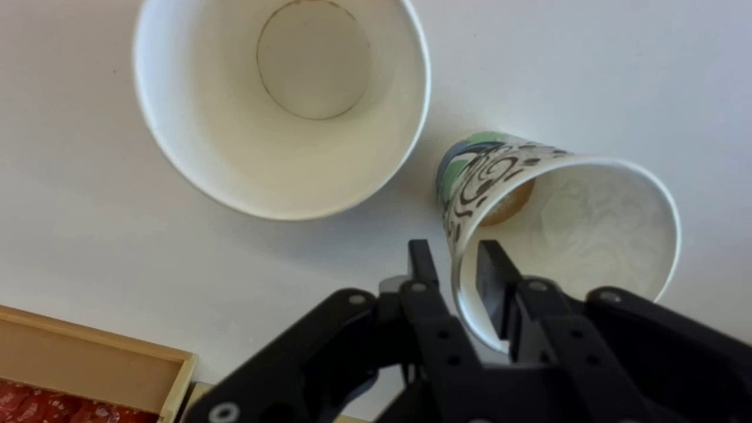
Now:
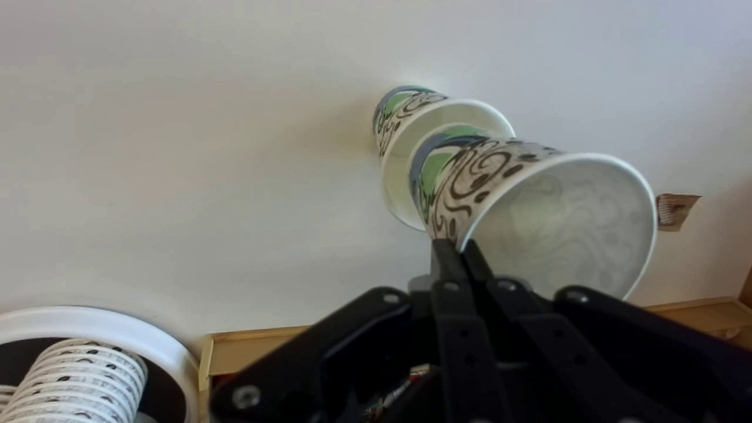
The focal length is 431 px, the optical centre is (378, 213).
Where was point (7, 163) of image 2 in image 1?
out of view
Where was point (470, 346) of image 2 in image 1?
on the gripper
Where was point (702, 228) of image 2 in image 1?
hidden
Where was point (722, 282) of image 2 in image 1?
out of view
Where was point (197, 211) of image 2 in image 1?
out of view
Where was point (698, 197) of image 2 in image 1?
hidden
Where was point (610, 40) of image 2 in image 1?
[649, 55]
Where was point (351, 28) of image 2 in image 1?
out of view
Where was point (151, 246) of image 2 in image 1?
out of view
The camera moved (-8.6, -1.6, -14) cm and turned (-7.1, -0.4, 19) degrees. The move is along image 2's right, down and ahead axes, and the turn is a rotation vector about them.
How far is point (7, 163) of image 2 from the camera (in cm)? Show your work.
Match in image 1: out of view, so can't triangulate
Depth by eye ≈ 31.8 cm
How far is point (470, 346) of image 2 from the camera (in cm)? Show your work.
Match in image 1: it moves with the camera, so can't triangulate
Depth by eye ≈ 9.4 cm
